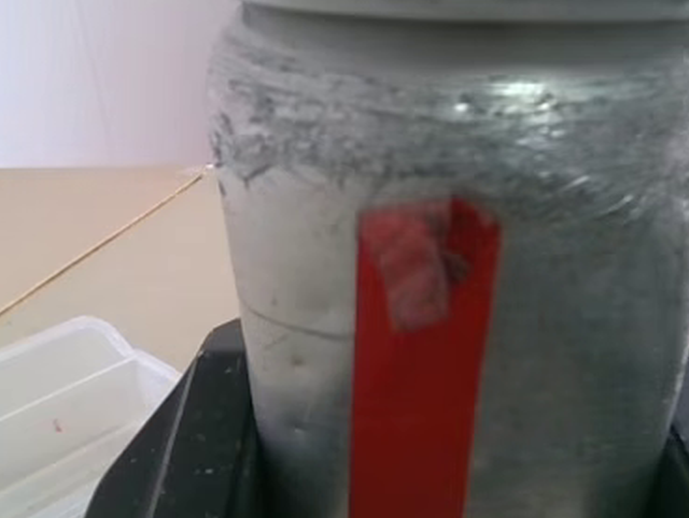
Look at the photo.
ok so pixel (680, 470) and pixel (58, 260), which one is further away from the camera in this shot Pixel (58, 260)
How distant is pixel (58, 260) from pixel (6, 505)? 26.0cm
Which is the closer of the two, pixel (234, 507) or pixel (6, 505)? Pixel (234, 507)
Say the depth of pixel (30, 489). 25.7cm
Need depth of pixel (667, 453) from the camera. 6.5cm
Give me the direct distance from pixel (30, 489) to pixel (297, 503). 22.5cm
